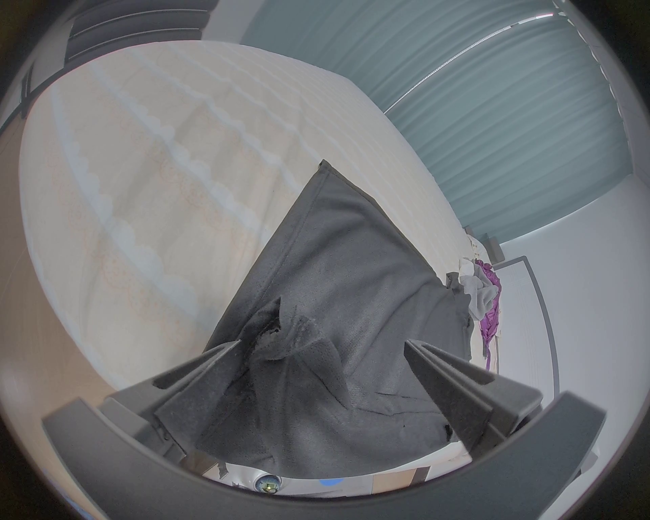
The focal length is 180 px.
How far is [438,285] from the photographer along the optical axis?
13.06 inches

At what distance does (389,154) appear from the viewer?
1.583 ft

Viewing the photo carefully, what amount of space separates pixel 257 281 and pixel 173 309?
59 millimetres

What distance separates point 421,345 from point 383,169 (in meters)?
0.409

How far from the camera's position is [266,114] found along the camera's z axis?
0.644 ft

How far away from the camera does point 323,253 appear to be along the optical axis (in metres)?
0.168

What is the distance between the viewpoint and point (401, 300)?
225 millimetres

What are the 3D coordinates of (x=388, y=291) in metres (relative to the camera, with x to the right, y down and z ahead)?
(0.082, 0.041, 0.212)

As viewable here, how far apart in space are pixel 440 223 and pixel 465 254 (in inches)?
15.31

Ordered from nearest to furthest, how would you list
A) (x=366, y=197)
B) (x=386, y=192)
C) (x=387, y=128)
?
(x=366, y=197), (x=386, y=192), (x=387, y=128)

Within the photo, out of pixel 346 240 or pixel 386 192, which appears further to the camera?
pixel 386 192

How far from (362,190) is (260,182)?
6.05 inches

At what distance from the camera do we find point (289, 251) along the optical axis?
0.147 meters

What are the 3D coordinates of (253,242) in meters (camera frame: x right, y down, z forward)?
(-0.056, -0.014, 0.134)

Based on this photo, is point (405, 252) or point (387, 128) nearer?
point (405, 252)

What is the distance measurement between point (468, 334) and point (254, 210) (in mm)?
593

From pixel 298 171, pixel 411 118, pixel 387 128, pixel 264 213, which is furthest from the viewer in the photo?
pixel 411 118

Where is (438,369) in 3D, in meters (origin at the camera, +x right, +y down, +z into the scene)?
(0.049, 0.047, 0.059)

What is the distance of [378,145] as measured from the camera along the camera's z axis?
44.0 cm

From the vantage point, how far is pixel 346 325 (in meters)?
0.156

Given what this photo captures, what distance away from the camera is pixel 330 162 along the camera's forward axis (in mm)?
244

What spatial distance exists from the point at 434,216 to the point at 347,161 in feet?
1.503
